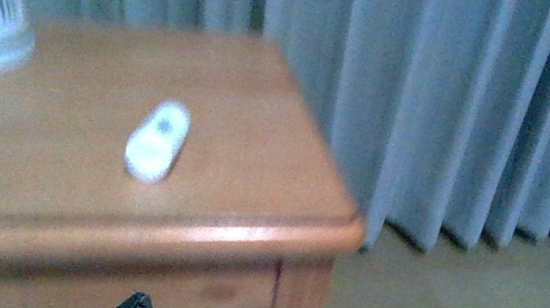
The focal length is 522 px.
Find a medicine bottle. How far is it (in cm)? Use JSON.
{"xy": [156, 139], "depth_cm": 33.2}
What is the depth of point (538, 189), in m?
1.179
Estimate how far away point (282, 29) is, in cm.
82.6
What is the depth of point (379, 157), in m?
1.016
